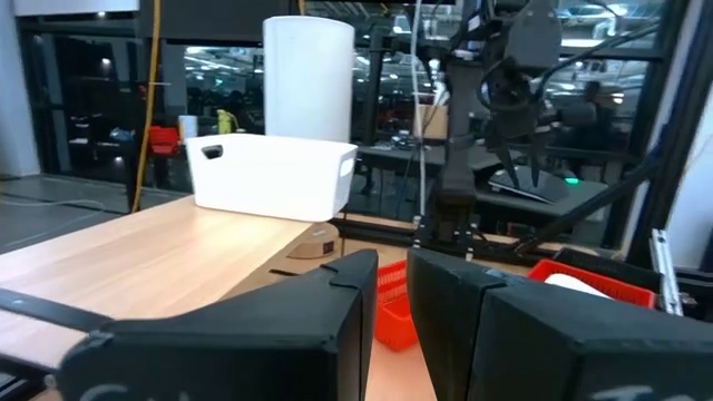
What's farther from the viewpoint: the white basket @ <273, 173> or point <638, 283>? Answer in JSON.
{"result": "point <638, 283>"}

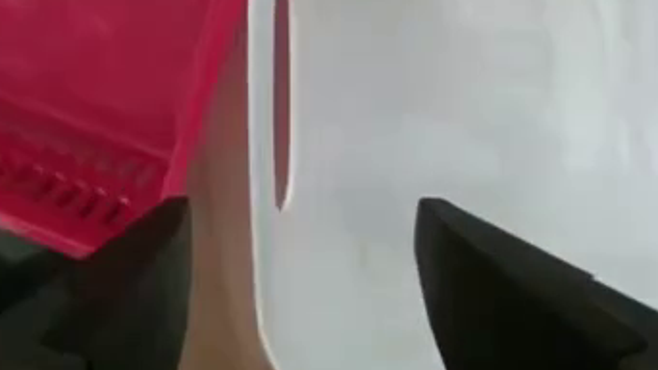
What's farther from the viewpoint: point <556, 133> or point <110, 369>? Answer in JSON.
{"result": "point <556, 133>"}

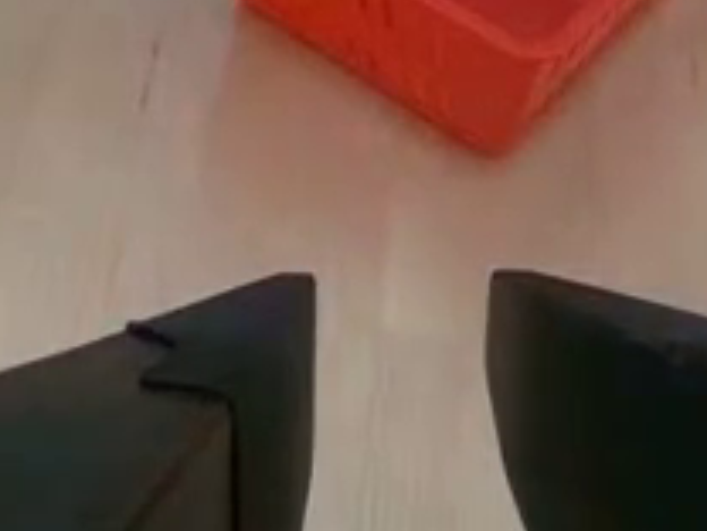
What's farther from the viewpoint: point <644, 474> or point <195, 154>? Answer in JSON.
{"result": "point <195, 154>"}

